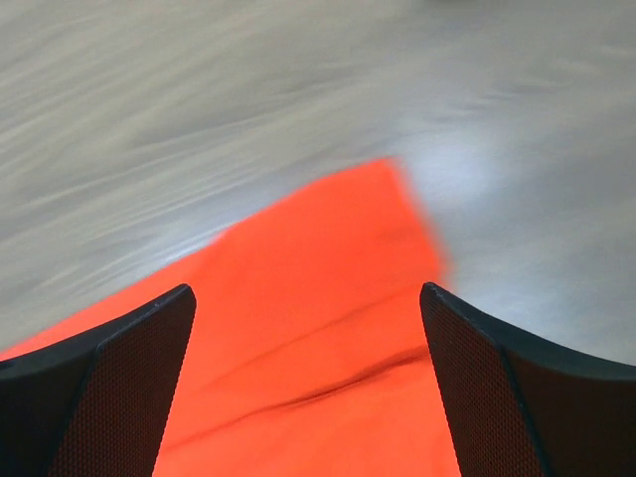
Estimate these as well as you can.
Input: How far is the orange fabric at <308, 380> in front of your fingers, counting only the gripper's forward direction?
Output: 2.4 cm.
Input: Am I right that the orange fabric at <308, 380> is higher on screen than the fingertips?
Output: No.
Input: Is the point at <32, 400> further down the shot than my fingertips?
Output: Yes.
